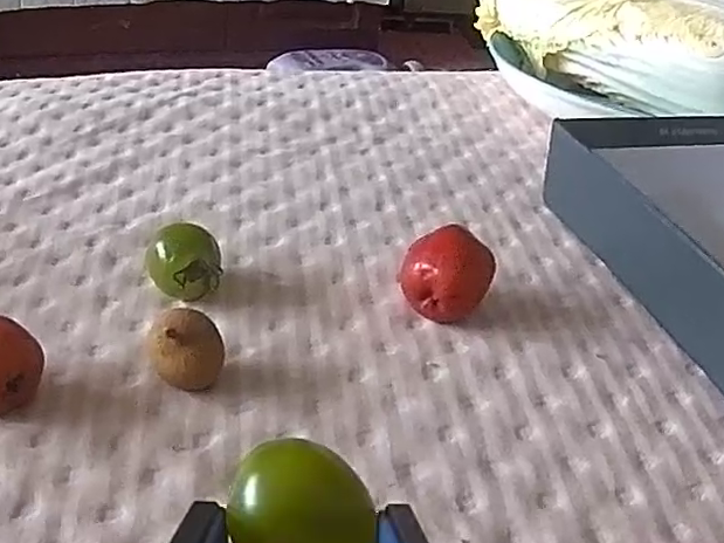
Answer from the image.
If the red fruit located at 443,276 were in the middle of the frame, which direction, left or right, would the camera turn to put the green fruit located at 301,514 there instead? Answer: Left
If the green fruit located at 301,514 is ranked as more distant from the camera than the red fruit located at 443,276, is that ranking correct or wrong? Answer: Wrong
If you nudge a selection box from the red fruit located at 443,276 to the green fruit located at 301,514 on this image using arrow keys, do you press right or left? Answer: Left
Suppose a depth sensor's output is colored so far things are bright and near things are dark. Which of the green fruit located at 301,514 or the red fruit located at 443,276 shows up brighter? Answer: The red fruit
